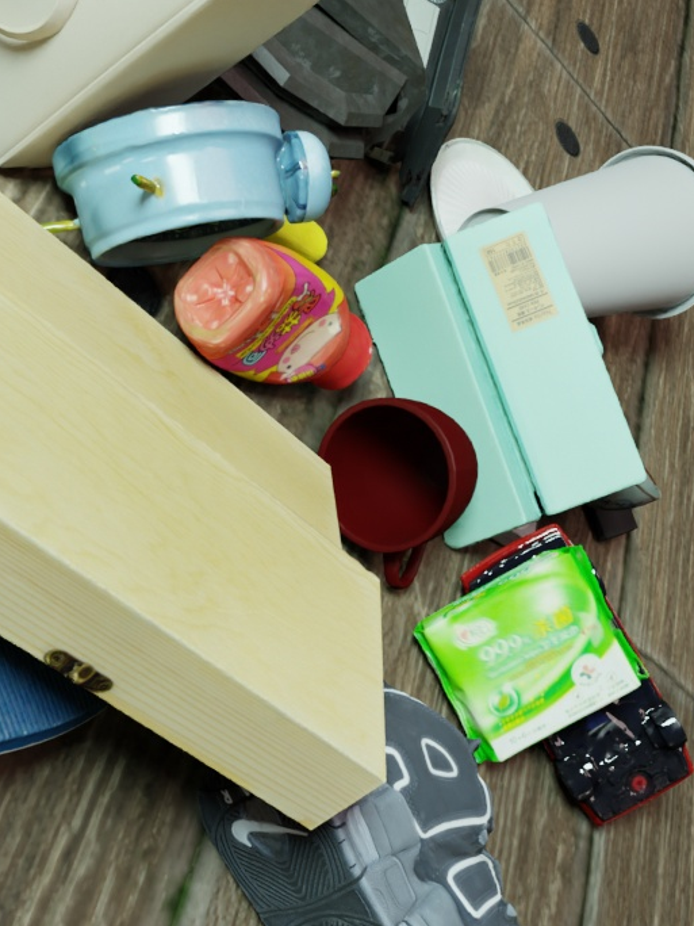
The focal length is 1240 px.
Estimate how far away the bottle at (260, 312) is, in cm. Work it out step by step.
Endpoints: (177, 323), (364, 324)
Physical size ≈ 10.2 cm
Size in pixels = √((364 - 177)² + (324 - 323)²) = 187 px
Depth = focal length × physical size / size in pixels = 1240 × 10.2 / 187 = 67.6 cm
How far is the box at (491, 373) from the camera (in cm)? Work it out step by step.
Endpoints: (454, 233), (554, 515)
Physical size ≈ 18.5 cm
Size in pixels = √((554 - 454)² + (515 - 233)²) = 299 px
Depth = focal length × physical size / size in pixels = 1240 × 18.5 / 299 = 76.7 cm
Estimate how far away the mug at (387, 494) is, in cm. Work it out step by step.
Endpoints: (439, 409), (345, 539)
Physical size ≈ 9.4 cm
Size in pixels = √((439 - 345)² + (539 - 409)²) = 160 px
Depth = focal length × physical size / size in pixels = 1240 × 9.4 / 160 = 72.8 cm
